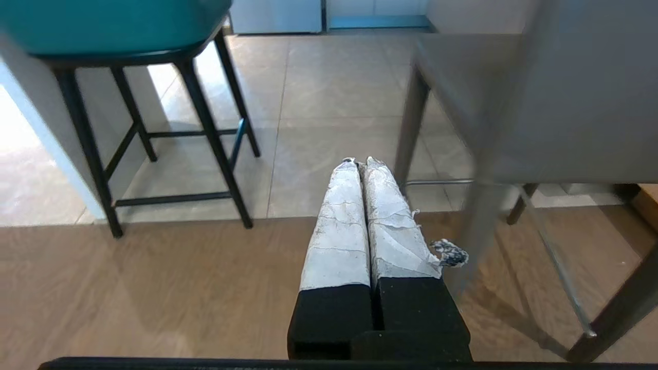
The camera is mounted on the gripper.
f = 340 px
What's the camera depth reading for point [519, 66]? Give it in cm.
30.9 cm
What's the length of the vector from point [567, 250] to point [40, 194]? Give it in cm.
169.0 cm
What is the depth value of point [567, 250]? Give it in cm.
95.5 cm
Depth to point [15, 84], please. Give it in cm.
73.7 cm
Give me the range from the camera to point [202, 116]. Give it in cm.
78.8 cm
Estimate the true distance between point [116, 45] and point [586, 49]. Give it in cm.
72.9 cm
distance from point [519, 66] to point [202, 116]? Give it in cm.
68.0 cm
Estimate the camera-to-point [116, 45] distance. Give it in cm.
62.5 cm
